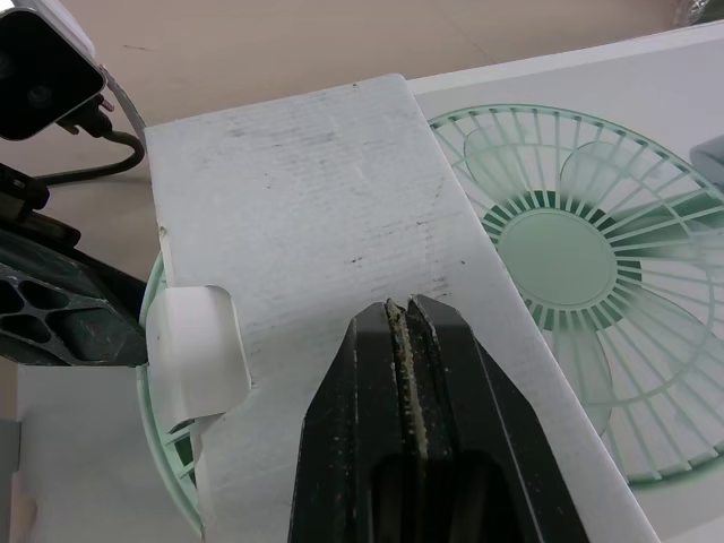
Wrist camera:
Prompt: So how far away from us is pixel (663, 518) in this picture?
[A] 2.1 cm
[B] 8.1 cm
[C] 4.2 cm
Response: [B] 8.1 cm

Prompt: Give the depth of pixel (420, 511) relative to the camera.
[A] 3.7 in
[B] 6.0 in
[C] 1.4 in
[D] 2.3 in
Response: [D] 2.3 in

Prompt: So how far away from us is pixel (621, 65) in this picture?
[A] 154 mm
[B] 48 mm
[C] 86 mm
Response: [A] 154 mm

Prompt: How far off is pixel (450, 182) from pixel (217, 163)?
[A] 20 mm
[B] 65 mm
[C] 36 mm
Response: [B] 65 mm

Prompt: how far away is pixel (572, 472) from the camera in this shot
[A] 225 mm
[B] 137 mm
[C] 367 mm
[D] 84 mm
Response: [D] 84 mm

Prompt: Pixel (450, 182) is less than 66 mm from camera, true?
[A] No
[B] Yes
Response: [A] No

